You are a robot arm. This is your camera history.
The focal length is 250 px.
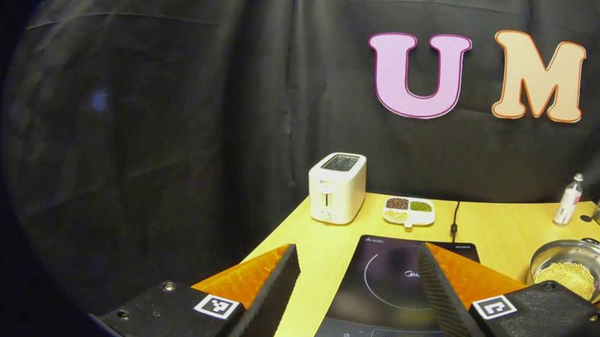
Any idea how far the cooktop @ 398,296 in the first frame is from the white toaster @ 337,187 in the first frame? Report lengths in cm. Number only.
33.3
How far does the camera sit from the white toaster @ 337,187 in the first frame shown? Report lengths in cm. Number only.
60.4
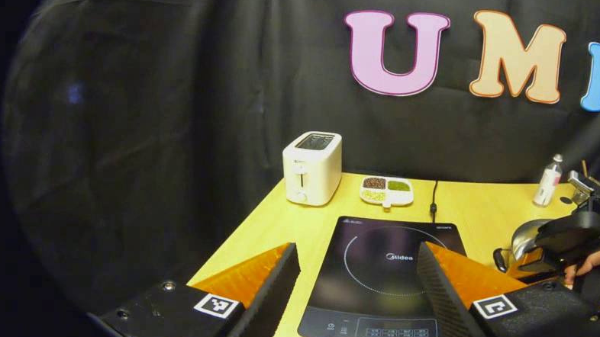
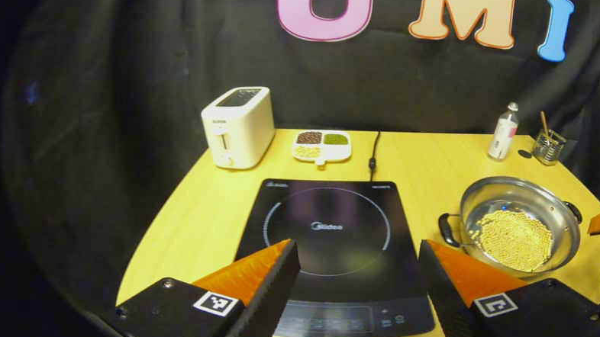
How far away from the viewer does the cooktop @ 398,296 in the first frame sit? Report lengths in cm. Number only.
35.7
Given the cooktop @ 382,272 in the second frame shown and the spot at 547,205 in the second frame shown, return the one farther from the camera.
spot at 547,205 in the second frame shown
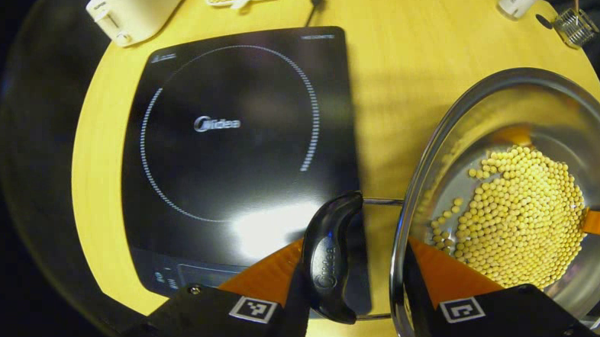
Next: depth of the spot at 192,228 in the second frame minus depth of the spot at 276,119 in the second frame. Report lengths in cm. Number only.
-13.1
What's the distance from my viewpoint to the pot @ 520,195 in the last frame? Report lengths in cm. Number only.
16.0
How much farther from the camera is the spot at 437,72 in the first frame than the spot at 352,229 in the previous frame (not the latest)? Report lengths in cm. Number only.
19.3
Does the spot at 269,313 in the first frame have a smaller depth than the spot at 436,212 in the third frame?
Yep
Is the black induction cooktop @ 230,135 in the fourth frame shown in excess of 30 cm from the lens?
Nope
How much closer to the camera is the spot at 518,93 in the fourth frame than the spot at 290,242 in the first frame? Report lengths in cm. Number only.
47.6
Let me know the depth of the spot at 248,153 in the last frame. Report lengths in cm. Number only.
21.8
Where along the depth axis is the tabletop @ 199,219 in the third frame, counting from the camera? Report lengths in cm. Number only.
46.1
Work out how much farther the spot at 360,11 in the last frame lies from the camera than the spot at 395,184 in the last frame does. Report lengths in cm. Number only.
4.4
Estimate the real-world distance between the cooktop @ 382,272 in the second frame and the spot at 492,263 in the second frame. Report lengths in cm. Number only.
24.4
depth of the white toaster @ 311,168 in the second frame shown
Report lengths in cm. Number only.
59.5
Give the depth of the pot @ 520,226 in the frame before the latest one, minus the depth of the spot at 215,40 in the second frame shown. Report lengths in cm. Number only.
-29.7
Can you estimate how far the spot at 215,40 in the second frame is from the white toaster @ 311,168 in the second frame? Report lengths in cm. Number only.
52.3
